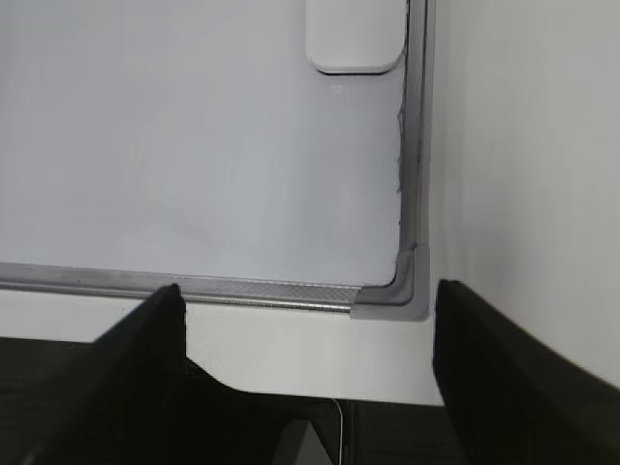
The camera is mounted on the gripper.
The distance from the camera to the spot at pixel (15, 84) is 13.7 in.
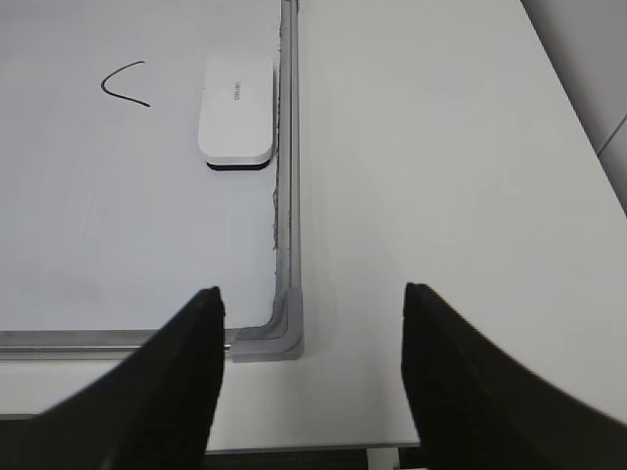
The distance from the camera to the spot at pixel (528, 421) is 2.6 in.
